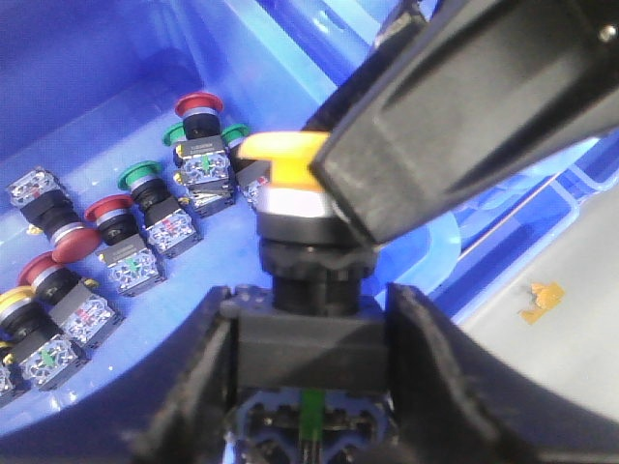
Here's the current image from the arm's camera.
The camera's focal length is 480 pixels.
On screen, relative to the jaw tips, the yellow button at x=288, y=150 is higher.
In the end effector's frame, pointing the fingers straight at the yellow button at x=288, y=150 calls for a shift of 0.2 inches left and 1.9 inches up.
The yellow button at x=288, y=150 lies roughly 1.9 inches from the fingertips.
